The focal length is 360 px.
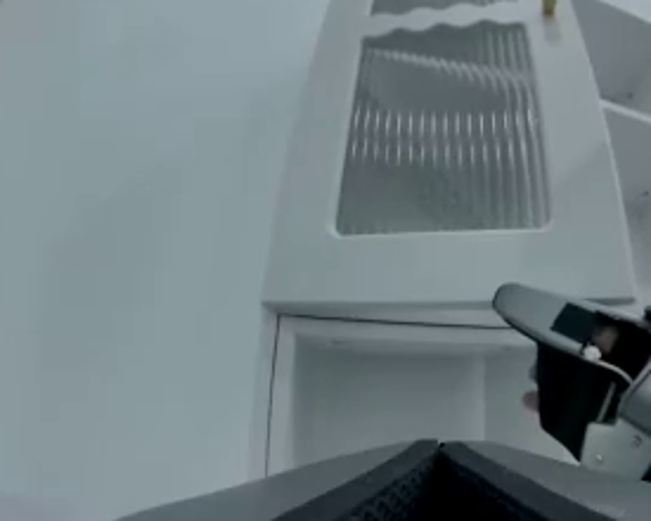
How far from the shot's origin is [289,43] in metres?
0.73

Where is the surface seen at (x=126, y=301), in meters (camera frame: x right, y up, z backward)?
(-0.331, -0.066, -0.587)

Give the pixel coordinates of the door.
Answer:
(443, 126)

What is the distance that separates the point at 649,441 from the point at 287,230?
0.30 metres

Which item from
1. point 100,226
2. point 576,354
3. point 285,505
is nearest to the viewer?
point 285,505

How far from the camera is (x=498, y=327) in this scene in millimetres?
302

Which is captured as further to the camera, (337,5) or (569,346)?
(337,5)

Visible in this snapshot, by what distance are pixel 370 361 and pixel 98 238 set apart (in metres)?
0.52

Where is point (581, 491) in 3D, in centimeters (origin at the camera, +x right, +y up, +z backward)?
(5.5, -5.4, -5.9)

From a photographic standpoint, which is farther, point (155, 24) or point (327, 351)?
point (155, 24)

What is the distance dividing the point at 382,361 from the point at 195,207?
40.5 centimetres

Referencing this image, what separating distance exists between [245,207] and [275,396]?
39.2 cm

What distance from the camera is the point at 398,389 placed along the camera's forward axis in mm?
494

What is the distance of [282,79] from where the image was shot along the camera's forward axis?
0.70 m

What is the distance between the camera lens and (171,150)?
66.5 cm

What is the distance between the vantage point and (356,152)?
34.9 cm

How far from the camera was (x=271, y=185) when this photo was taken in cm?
63.3

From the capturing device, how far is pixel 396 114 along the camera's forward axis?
0.36 meters
